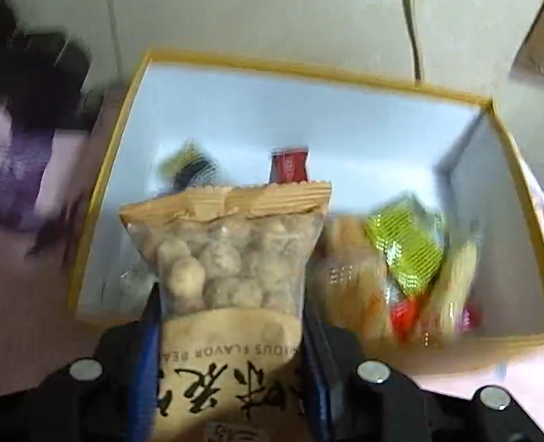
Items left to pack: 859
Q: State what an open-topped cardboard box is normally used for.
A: It is normally used for storing or carrying things.
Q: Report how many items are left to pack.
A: 859 items
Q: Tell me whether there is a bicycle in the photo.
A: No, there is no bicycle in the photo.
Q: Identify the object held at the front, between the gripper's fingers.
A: It is a brown bag with a clear window showing round, pale pieces inside.
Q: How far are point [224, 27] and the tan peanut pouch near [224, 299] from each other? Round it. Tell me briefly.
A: Close to 36cm.
